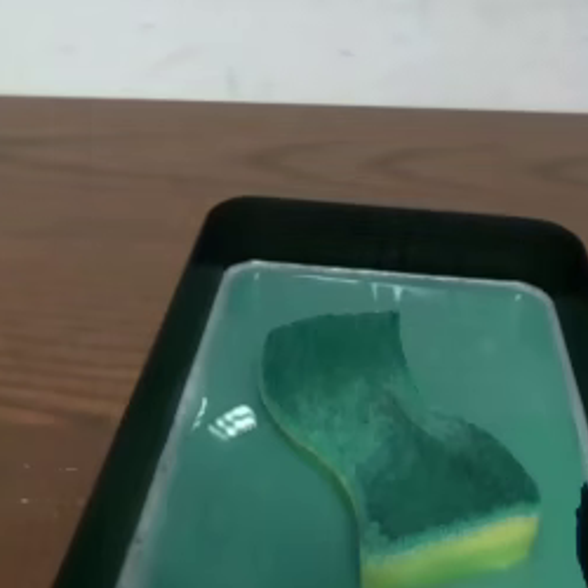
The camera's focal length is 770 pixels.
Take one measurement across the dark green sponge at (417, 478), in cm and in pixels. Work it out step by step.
Actual size ≈ 11.4 cm
Opposite edges: (332, 315), (466, 572)
Size in the image = √((466 - 332)² + (572 - 315)²) = 290 px
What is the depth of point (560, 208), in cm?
48.2
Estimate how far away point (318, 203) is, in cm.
39.9
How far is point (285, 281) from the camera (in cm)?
40.2
